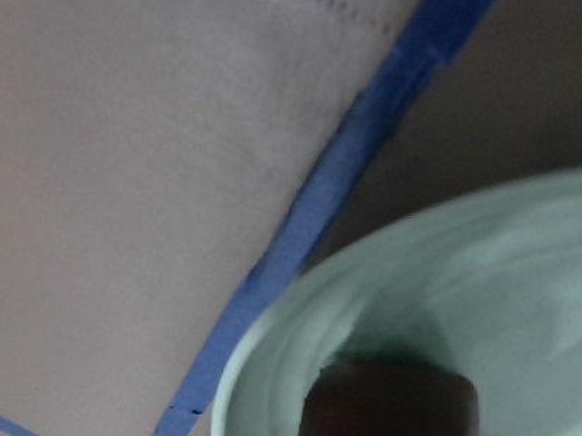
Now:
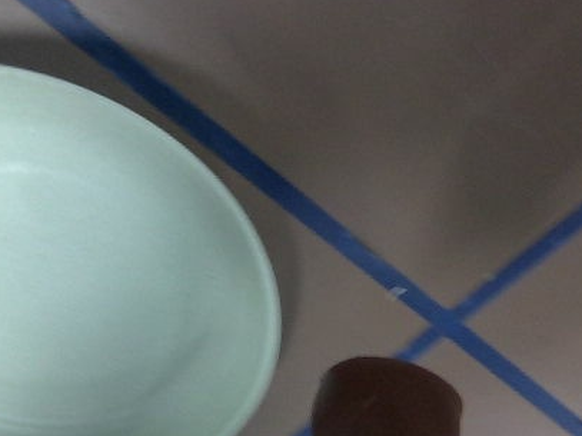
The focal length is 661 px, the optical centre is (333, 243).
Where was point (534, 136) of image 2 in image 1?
out of view
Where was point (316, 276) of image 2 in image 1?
out of view
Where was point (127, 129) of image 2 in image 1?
out of view
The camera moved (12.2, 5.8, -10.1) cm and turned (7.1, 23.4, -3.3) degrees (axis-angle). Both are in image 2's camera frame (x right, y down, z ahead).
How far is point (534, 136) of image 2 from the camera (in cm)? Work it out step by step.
Same point in image 1: out of view, so can't triangulate
Depth ≈ 24.8 cm
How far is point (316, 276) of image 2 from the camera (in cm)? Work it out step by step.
Same point in image 1: out of view, so can't triangulate
Depth ≈ 27.5 cm
